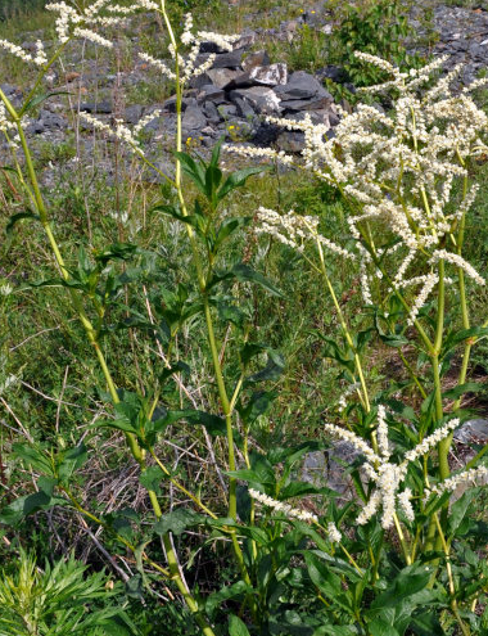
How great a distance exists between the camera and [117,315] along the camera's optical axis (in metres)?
3.26

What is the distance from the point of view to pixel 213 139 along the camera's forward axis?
796cm

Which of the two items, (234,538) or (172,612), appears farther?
(172,612)

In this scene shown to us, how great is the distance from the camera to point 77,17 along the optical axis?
6.20ft

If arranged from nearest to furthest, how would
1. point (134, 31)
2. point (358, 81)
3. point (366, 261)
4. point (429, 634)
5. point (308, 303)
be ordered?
point (429, 634) → point (366, 261) → point (308, 303) → point (358, 81) → point (134, 31)

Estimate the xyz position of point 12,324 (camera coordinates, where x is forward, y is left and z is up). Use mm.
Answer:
(4291, 1313, -34)

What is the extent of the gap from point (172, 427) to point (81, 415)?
0.48 metres

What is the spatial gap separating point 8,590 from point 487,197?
431 centimetres

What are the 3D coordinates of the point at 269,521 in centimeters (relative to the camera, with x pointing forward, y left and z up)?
(171, -6, -48)

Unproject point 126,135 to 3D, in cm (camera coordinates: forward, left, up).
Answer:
(196, 31, 49)

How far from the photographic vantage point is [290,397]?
362 centimetres

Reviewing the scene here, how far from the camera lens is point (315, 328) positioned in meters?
4.09

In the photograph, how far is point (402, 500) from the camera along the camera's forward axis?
1.26 metres

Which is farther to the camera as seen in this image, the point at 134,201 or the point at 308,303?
the point at 134,201

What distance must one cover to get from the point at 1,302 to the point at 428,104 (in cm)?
178

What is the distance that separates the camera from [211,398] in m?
2.92

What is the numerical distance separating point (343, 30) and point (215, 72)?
5.68ft

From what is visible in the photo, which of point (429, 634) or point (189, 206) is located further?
point (189, 206)

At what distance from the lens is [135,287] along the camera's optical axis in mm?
3509

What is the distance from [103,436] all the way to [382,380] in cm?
153

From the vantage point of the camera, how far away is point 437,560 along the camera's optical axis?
5.15 ft

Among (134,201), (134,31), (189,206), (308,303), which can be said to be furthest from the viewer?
(134,31)

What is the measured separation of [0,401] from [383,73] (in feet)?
20.8
